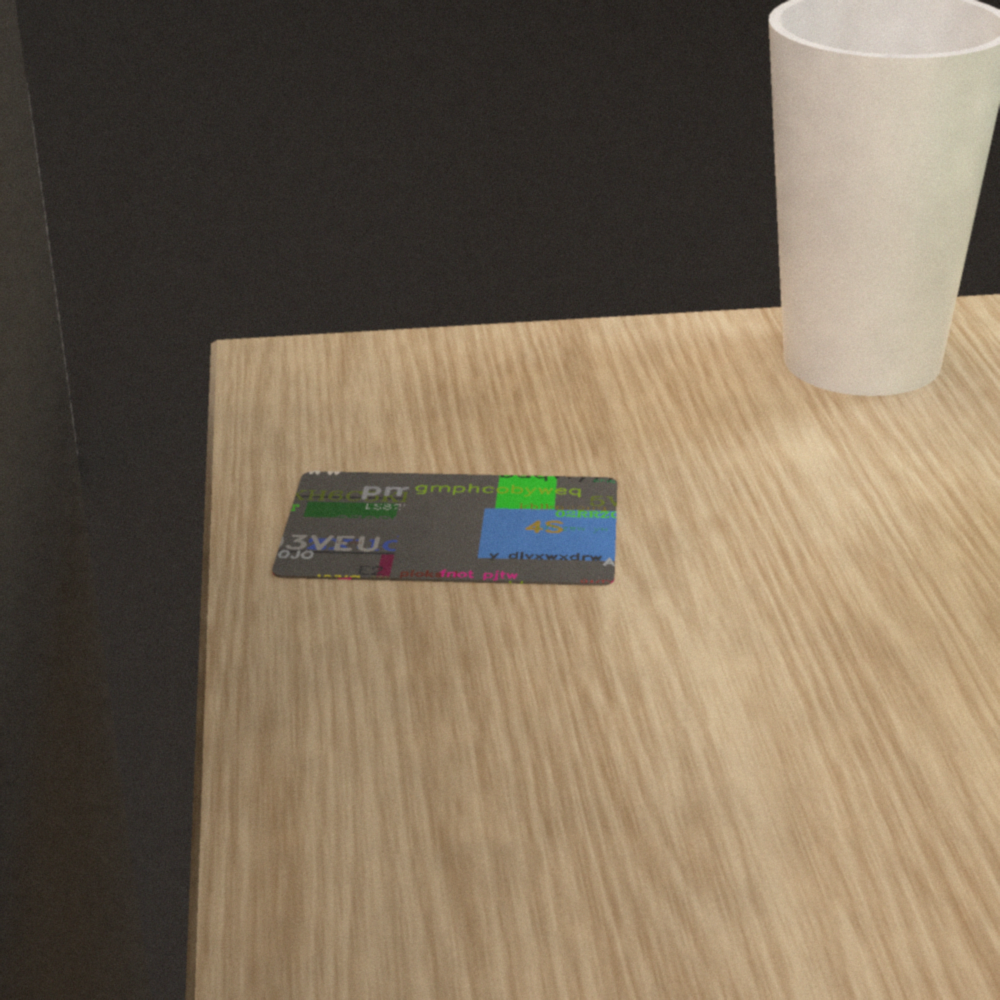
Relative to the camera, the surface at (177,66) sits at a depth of 3.3 m.
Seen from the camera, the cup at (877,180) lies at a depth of 0.5 m.
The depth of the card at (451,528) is 0.5 m.
